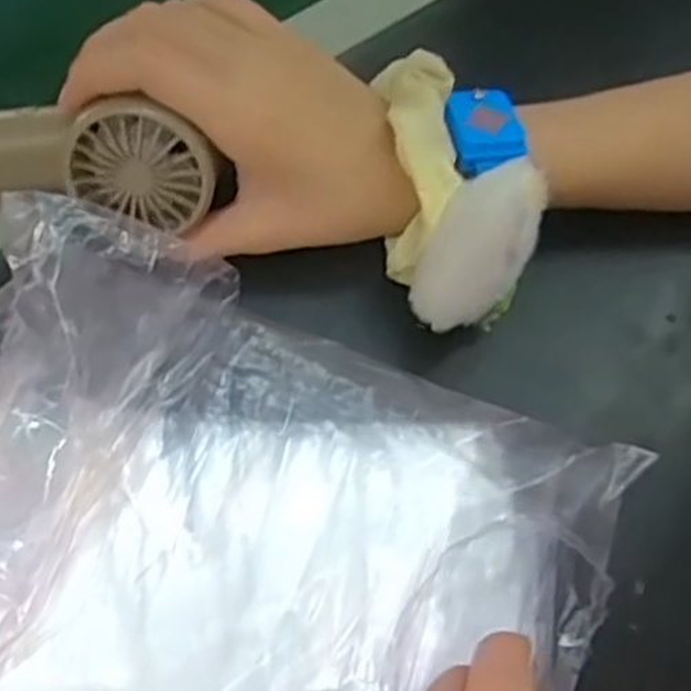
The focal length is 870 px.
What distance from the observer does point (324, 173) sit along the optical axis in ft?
1.051

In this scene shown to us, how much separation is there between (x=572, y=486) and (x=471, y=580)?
0.048m

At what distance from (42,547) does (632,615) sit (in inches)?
8.33

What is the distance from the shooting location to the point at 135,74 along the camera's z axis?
0.292m

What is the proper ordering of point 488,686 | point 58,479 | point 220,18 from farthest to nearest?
point 220,18
point 58,479
point 488,686

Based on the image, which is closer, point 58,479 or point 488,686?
point 488,686

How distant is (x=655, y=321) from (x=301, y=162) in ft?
0.548

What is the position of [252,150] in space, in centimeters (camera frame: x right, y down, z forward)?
(-3.3, -6.9, 31.1)

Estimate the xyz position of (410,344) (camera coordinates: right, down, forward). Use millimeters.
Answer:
(26, 0, 360)

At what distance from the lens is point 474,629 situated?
30.3 centimetres

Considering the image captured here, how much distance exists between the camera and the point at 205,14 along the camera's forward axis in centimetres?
32.4

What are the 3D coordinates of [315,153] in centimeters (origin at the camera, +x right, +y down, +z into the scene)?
(-1.2, -7.0, 32.0)

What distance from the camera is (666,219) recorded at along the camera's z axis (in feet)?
1.264

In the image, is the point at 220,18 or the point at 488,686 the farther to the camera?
the point at 220,18

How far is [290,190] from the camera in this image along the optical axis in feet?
1.048

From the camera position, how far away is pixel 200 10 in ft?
1.061

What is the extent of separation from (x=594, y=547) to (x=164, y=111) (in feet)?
0.689

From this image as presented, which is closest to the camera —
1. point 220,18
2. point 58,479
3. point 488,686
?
point 488,686

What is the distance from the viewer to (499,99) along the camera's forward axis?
340 mm

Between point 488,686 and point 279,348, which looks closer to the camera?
point 488,686

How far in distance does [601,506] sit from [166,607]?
15.6 cm

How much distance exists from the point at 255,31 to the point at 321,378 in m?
0.134

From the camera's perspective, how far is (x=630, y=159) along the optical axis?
1.135 ft
